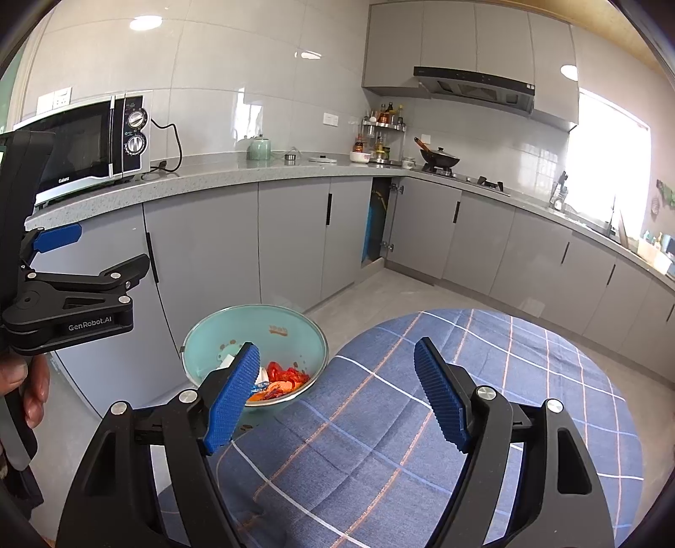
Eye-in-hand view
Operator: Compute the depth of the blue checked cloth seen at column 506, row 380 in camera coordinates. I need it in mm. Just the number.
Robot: 309
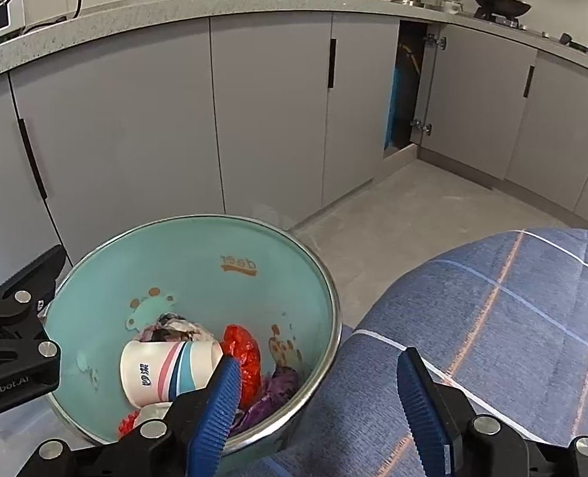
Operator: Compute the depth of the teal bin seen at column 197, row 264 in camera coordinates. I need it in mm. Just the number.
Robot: 343
